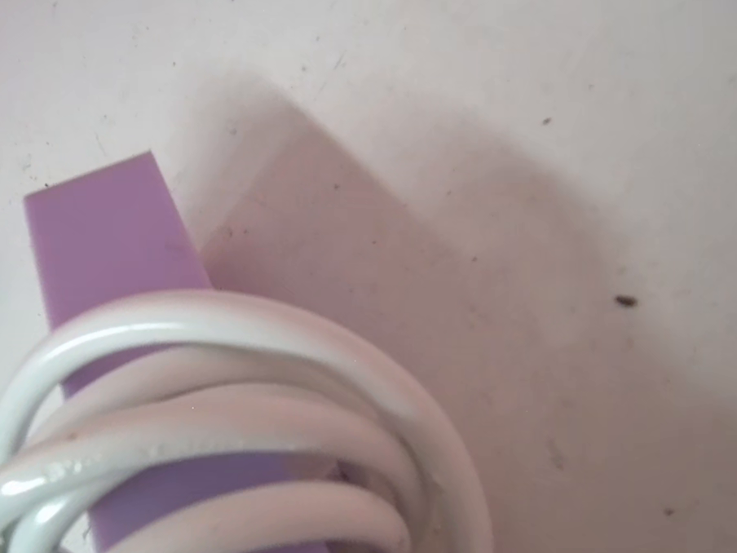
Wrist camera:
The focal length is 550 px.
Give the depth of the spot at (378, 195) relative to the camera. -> Roughly 13 cm
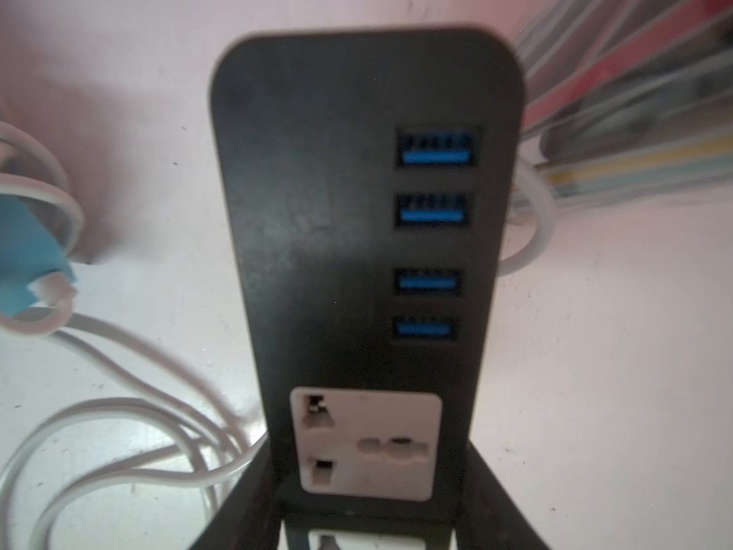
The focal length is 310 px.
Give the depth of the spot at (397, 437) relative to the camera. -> Roughly 7 cm
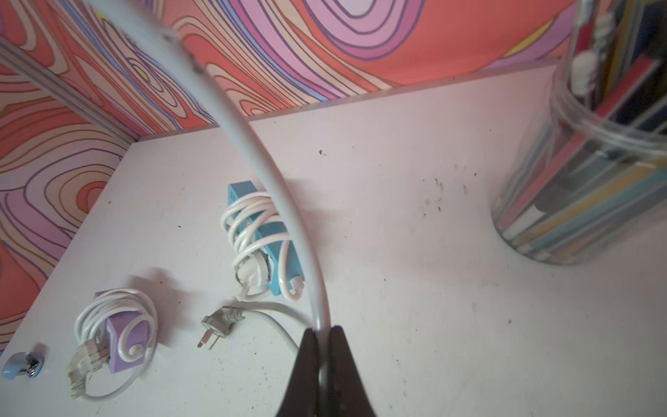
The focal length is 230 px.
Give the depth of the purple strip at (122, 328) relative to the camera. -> Roughly 28 cm
